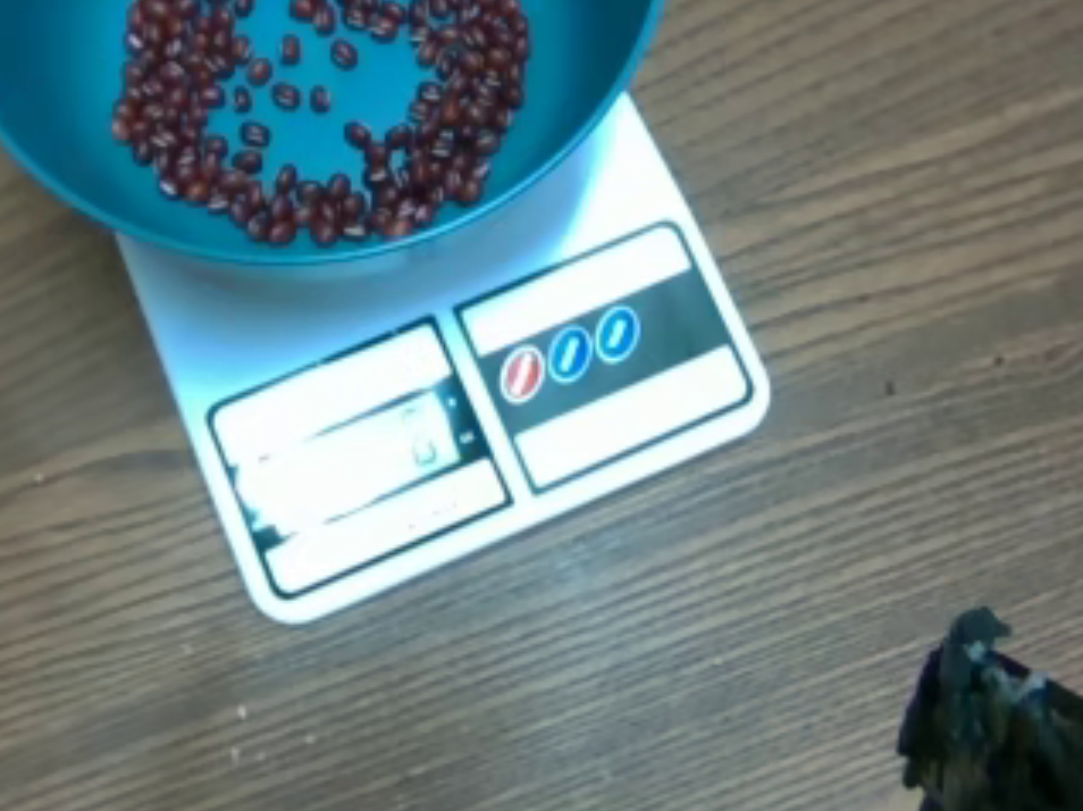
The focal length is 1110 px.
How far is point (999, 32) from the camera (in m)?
0.349
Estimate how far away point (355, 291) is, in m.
0.306
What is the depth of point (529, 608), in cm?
30.3
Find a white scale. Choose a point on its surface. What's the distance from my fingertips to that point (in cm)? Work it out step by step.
Where the fingertips would meet: pixel (391, 698), depth ~ 9.5 cm
White scale: pixel (434, 393), depth ~ 30.2 cm
Ahead = object depth - fingertip depth = 30.2 - 9.5 = 20.7 cm
Right of the fingertips ~ 0.9 cm
Down from the fingertips ~ -1.0 cm
Distance = sqrt(ahead**2 + right**2 + down**2) = sqrt(20.7**2 + 0.9**2 + (-1.0)**2) = 20.7 cm
